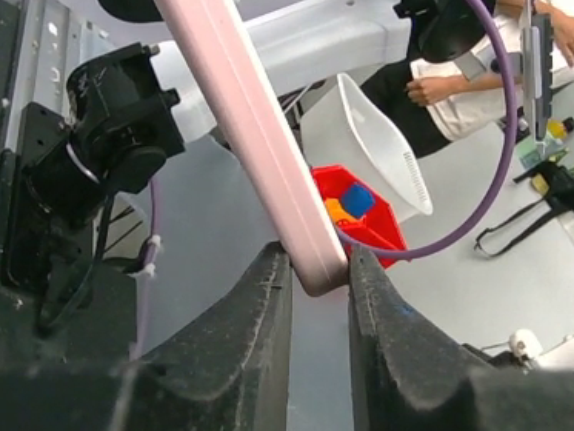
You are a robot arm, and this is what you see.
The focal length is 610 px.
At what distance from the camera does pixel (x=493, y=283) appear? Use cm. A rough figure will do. Maybe 228 cm.
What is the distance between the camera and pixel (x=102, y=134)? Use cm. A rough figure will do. It's 43 cm away.
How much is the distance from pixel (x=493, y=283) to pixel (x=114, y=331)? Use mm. Estimated: 2025 mm.
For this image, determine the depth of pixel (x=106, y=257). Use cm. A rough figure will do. Its depth is about 53 cm.
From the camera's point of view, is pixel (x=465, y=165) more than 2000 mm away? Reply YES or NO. YES
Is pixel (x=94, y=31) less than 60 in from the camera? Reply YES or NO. YES
